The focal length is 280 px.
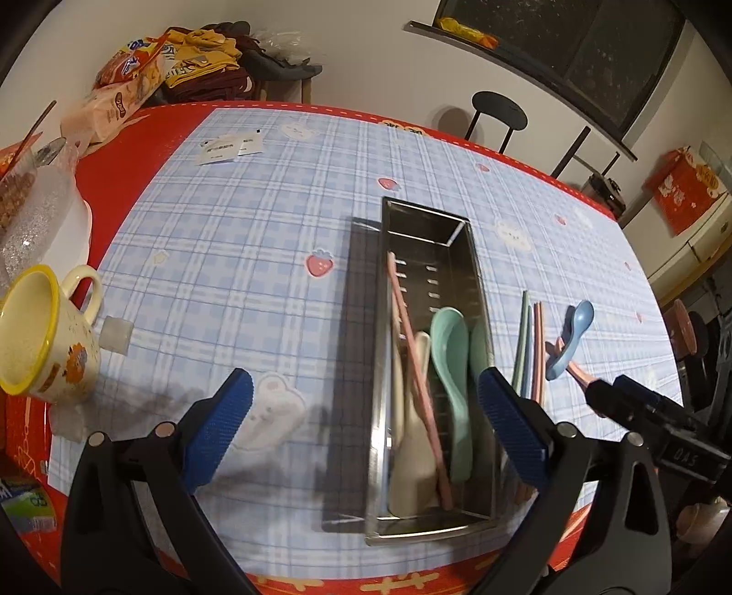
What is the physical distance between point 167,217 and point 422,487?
0.351 metres

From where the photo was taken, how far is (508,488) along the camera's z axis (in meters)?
0.181

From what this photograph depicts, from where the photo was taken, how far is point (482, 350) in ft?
0.683

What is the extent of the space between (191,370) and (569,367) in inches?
14.94

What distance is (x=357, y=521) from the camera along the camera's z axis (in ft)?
0.502

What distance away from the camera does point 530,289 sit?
30.9cm

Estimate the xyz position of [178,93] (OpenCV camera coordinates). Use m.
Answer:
(-0.424, -0.452, 0.405)

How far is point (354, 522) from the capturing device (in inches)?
5.99

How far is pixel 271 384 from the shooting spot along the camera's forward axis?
0.193 metres

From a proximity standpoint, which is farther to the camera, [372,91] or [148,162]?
[372,91]

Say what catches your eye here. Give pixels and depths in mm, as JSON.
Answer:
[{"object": "cream spoon", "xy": [412, 453], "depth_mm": 179}, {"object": "green spoon", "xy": [451, 362], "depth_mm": 223}, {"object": "pink chopstick", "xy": [419, 380], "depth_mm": 206}, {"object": "metal tray", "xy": [476, 275], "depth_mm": 241}]

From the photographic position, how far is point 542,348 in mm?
261

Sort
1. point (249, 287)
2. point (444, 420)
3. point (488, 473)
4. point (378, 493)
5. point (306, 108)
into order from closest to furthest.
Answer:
1. point (378, 493)
2. point (488, 473)
3. point (444, 420)
4. point (249, 287)
5. point (306, 108)

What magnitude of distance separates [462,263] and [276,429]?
0.222 meters

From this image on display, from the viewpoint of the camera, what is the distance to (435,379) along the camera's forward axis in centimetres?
21.9

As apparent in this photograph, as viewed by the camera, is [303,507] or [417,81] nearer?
[303,507]

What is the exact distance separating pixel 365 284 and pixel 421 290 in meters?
0.055

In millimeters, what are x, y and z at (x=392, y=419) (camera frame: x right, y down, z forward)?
(19, 94, 197)
